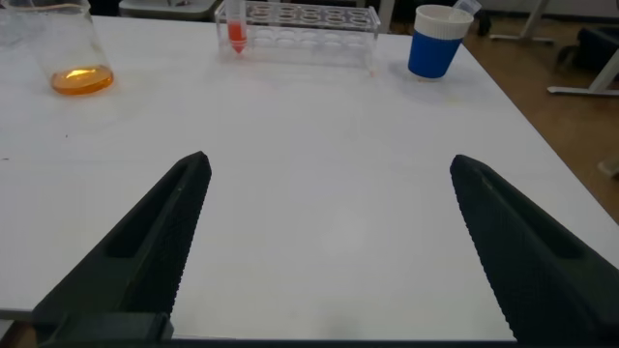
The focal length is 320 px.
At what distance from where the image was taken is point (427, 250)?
10.57 inches

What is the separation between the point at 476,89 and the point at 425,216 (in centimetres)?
28.6

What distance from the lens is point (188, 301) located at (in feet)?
0.748

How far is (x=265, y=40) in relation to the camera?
19.67 inches

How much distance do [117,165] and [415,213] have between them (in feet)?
0.994

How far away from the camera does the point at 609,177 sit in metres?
1.458

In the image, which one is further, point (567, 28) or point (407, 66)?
point (567, 28)

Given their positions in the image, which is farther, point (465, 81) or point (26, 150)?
point (465, 81)

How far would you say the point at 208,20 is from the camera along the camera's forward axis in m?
2.101

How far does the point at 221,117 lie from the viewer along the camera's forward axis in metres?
0.392

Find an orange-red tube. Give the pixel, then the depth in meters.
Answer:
[235, 28], 0.473 meters

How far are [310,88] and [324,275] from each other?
29.2 cm

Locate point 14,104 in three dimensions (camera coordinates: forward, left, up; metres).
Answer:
(0.388, 0.365, 0.091)

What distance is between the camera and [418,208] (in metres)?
0.301

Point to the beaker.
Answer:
[63, 48]

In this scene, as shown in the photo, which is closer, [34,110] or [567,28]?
[34,110]

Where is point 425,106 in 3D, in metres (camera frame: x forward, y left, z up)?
(0.433, -0.163, 0.098)

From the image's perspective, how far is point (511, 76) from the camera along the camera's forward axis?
7.150 feet

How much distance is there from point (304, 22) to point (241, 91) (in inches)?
6.59
